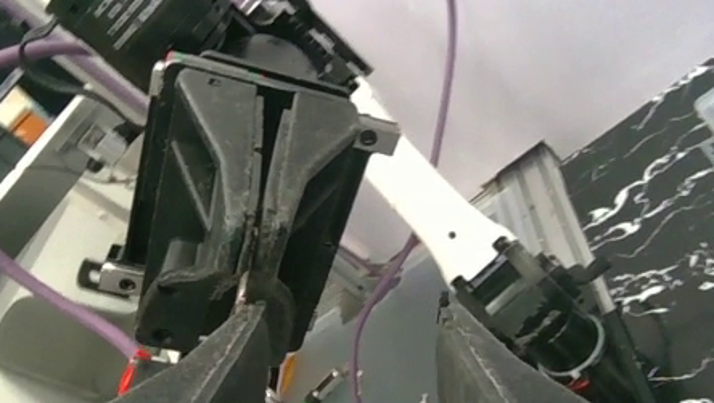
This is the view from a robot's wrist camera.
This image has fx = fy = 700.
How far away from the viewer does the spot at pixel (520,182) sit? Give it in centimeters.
86.5 cm
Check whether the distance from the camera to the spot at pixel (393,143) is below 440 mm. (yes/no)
yes
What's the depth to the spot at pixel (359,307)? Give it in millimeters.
946 mm
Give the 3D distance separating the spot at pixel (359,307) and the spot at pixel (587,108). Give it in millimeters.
390 mm
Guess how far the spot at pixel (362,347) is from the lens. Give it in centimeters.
88.2 cm
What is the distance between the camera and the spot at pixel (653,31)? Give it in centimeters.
78.3 cm
